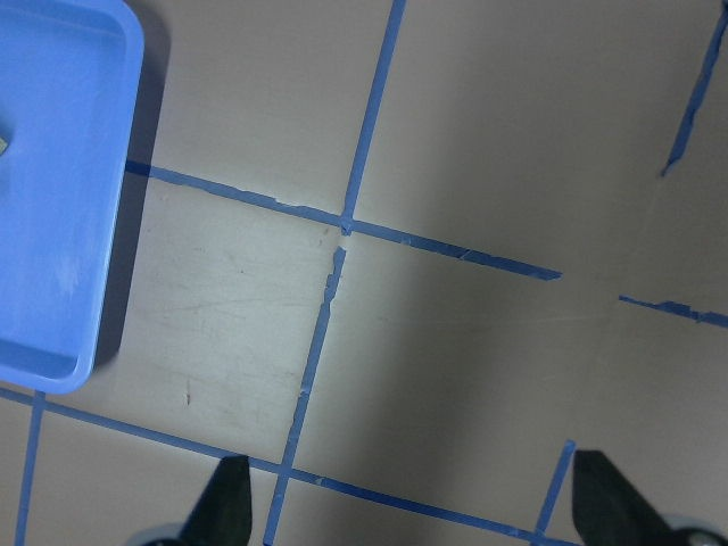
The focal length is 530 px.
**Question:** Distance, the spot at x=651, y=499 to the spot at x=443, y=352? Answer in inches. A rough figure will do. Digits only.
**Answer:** 9

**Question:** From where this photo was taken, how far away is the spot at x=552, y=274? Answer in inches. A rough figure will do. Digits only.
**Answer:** 17

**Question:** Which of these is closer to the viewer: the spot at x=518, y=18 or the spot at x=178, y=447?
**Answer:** spot at x=518, y=18

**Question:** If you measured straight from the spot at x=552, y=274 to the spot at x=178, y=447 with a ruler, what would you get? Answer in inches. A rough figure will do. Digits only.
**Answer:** 15

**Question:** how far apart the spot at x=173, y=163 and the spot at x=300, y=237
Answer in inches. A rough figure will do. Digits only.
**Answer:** 5

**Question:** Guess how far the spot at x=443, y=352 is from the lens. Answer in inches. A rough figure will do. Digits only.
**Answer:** 18

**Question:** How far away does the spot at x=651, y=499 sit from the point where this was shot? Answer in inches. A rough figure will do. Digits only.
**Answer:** 19

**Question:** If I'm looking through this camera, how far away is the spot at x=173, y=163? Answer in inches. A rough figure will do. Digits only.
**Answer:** 18

